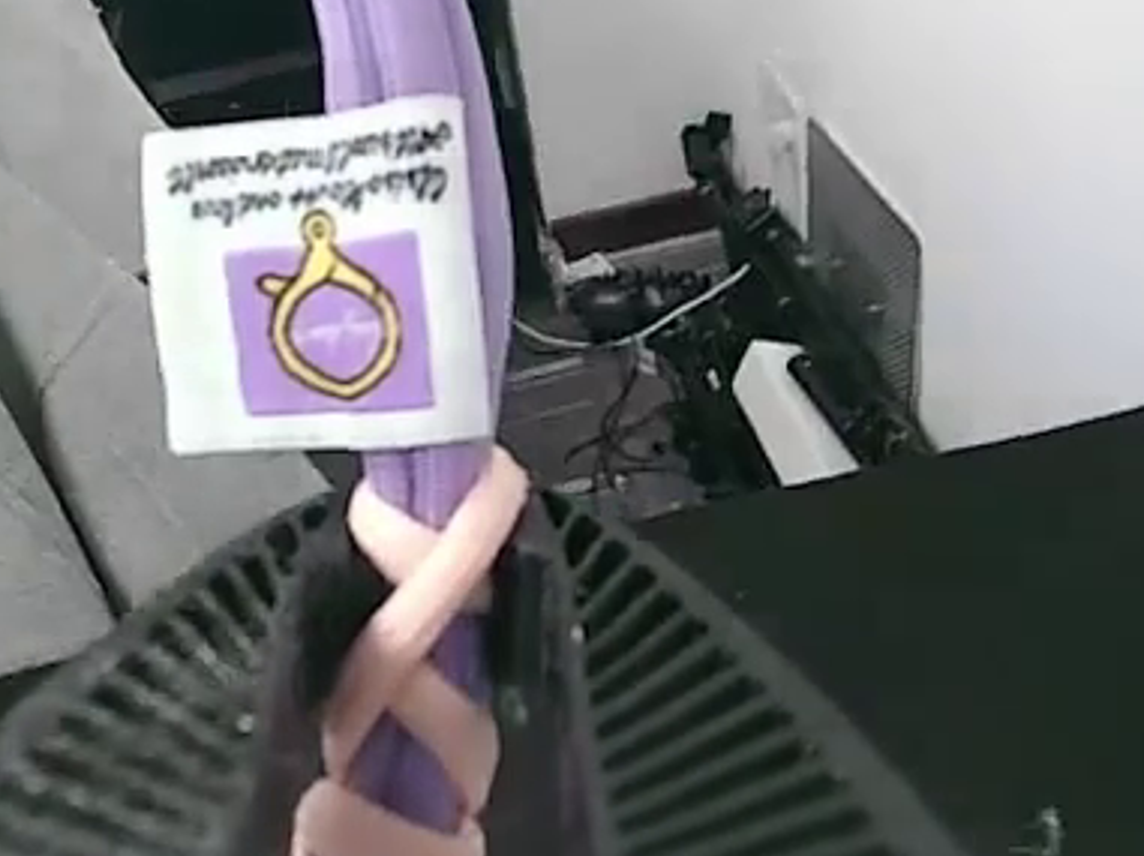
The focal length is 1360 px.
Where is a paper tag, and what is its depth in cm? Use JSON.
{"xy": [322, 292], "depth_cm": 12.5}
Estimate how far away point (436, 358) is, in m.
0.125
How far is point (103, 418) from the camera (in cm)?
63.0
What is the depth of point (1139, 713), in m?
0.454
